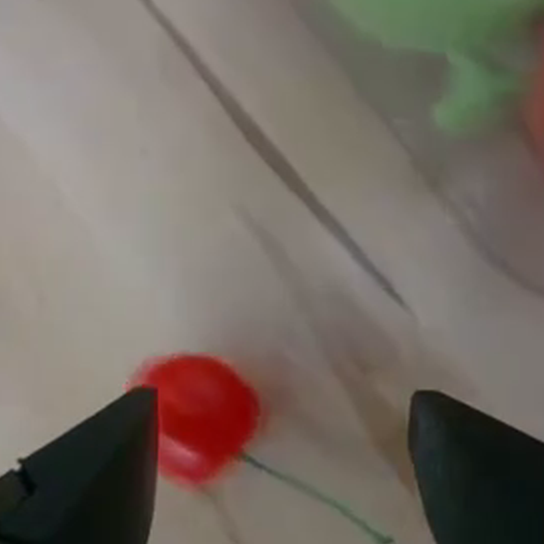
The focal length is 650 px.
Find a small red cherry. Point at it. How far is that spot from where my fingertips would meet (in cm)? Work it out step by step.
Where the fingertips would meet: pixel (287, 416), depth ~ 11.0 cm
Small red cherry: pixel (197, 417), depth ~ 11.7 cm
Ahead = object depth - fingertip depth = 11.7 - 11.0 = 0.7 cm
Right of the fingertips ~ -1.6 cm
Down from the fingertips ~ 0.2 cm
Total distance = sqrt(ahead**2 + right**2 + down**2) = sqrt(0.7**2 + (-1.6)**2 + 0.2**2) = 1.8 cm
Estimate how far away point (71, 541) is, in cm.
6.4
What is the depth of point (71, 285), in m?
0.144
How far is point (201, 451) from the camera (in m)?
0.117
